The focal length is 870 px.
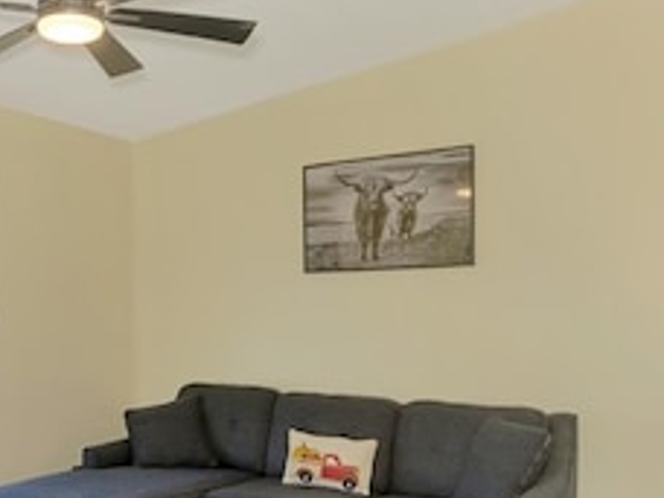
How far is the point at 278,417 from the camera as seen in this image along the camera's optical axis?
4.71 meters

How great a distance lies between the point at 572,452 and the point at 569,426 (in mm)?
124

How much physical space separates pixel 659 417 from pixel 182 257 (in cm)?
261

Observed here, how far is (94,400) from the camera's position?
500 cm

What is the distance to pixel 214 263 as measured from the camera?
521 centimetres

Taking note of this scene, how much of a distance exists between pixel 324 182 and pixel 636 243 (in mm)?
1511

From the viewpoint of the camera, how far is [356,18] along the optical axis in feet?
13.5

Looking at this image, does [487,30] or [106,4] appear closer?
[106,4]

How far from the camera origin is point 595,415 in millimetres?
4398

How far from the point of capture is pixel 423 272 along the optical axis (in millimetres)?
4724

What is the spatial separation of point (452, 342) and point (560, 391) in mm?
534

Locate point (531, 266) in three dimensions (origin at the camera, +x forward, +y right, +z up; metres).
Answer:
(4.54, 0.89, -0.10)

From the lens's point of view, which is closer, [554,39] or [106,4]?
[106,4]

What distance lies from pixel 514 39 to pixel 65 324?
2731 millimetres

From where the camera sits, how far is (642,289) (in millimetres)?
4355

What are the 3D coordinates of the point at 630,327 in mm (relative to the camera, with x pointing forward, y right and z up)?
(4359, 1266, -373)

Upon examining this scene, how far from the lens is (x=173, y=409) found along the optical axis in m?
4.72

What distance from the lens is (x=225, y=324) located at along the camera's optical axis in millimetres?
5166

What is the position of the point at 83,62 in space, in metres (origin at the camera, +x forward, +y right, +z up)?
(4.09, -1.20, 0.90)

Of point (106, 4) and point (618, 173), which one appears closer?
point (106, 4)

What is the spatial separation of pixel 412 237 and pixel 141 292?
1.73 m
